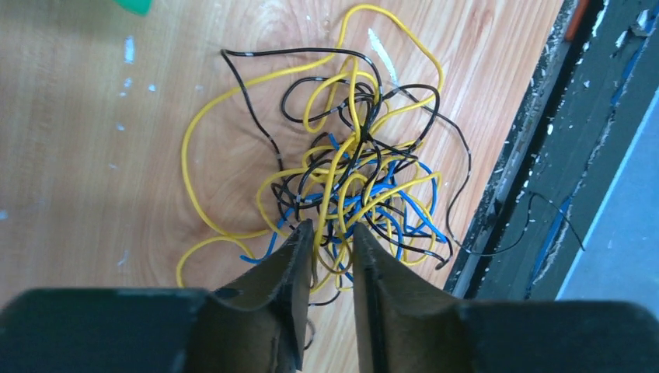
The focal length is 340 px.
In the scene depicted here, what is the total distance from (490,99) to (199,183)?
0.563 ft

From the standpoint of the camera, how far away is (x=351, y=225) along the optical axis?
147 mm

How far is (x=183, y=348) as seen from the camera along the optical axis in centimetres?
3.2

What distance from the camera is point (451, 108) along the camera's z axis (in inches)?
7.50

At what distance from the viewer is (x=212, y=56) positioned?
12.6cm

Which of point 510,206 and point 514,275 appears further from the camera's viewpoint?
point 514,275

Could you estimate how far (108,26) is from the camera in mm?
110

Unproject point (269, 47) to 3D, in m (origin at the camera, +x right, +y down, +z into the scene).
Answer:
(-0.027, -0.057, 0.135)

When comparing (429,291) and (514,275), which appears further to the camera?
(514,275)

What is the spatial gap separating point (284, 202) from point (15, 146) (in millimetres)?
95

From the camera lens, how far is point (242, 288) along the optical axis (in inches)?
3.05

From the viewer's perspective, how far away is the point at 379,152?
5.93 inches

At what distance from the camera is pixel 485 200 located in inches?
9.65

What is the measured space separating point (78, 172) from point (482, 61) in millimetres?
201

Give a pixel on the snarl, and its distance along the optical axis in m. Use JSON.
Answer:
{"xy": [350, 178], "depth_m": 0.145}

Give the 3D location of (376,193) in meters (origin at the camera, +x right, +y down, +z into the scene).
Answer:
(0.019, 0.002, 0.159)

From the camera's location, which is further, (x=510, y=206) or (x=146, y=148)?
(x=510, y=206)

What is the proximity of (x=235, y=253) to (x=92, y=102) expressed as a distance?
0.082m
